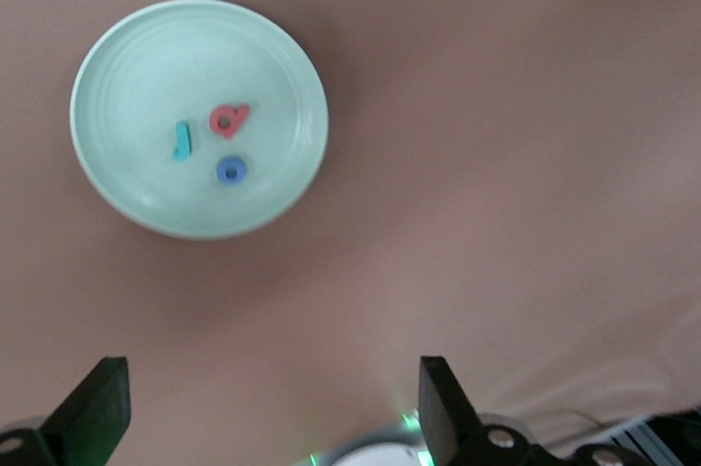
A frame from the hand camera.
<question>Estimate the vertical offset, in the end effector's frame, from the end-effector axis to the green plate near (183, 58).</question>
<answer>138 millimetres up</answer>
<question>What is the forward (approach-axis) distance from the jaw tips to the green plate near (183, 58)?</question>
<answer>229 millimetres</answer>
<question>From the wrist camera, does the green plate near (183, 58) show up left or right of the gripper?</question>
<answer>left</answer>
